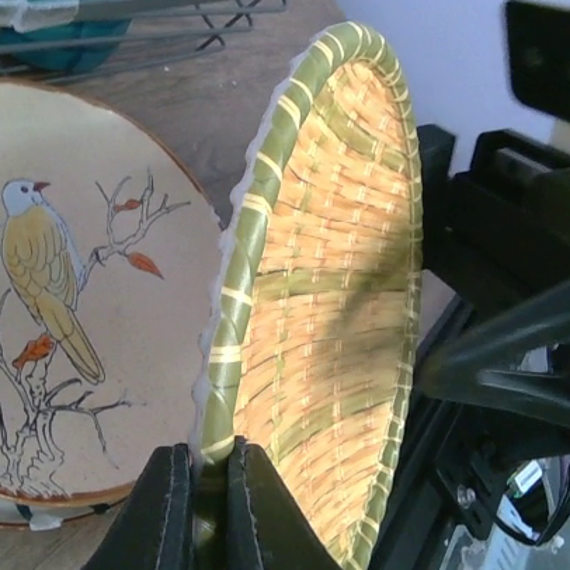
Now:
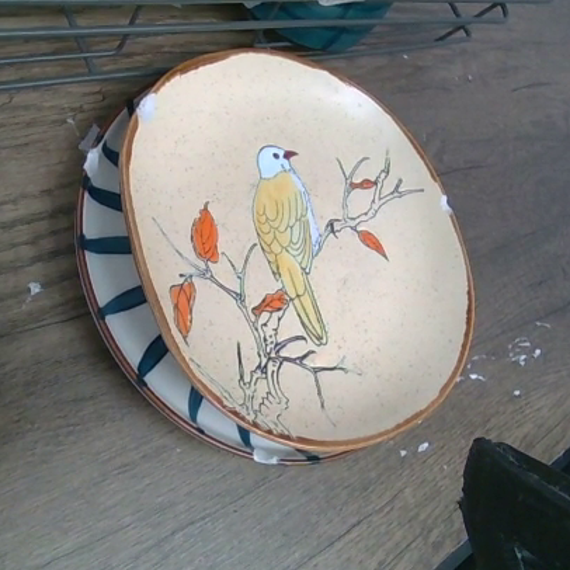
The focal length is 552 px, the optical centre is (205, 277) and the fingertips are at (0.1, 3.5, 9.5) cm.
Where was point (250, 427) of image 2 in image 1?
[15, 498]
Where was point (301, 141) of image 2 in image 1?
[52, 170]
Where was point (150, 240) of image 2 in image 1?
out of view
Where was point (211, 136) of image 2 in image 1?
out of view
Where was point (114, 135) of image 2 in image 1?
out of view
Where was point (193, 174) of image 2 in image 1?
out of view
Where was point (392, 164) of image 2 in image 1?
[155, 181]
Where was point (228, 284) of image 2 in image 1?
out of view
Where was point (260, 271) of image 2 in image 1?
[18, 318]
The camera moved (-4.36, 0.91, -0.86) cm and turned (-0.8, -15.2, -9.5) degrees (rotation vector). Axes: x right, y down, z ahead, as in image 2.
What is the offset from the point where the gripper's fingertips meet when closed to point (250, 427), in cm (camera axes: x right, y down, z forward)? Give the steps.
Same point in image 1: (15, 498)
Lens distortion: small
Without the rotation = (15, 498) rotated by (0.8, 15.2, 9.5) degrees = (138, 456)
Disparity in x = 138 − 250 = -112 px
Pixels from centre = 138 − 205 = -67 px
Depth = (focal length × move right − pixels from centre × move ahead) / disparity = (552 × (-4.36) − (-67) × (-0.86)) / (-112) = (-2406.72 − 57.62) / (-112) = -2464.34 / (-112) = 22.0 cm
Right of the camera = (x − centre x) × depth / focal length = (250 − 205) × 22.0 / 552 = 1.8 cm
Down from the camera = (y − centre y) × depth / focal length = (427 − 277) × 22.0 / 552 = 6.0 cm
From the fingertips = (right, down, depth) − fingertips = (1.8, 6.0, 22.0) − (0.1, 3.5, 9.5) = (1.7, 2.5, 12.5) cm
Between the fingers? no
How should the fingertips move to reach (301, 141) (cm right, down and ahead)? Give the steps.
Same point in image 1: (52, 170)
Lens distortion: small
Without the rotation = (52, 170) rotated by (0.8, 15.2, 9.5) degrees = (221, 154)
Disparity in x = 221 − 301 = -80 px
Pixels from centre = 221 − 205 = 16 px
Depth = (focal length × move right − pixels from centre × move ahead) / disparity = (552 × (-4.36) − 16 × (-0.86)) / (-80) = (-2406.72 − (-13.76)) / (-80) = -2392.96 / (-80) = 29.9 cm
Right of the camera = (x − centre x) × depth / focal length = (301 − 205) × 29.9 / 552 = 5.2 cm
Down from the camera = (y − centre y) × depth / focal length = (141 − 277) × 29.9 / 552 = -7.4 cm
From the fingertips = (right, down, depth) − fingertips = (5.2, -7.4, 29.9) − (0.1, 3.5, 9.5) = (5.1, -10.9, 20.4) cm
Between the fingers? no
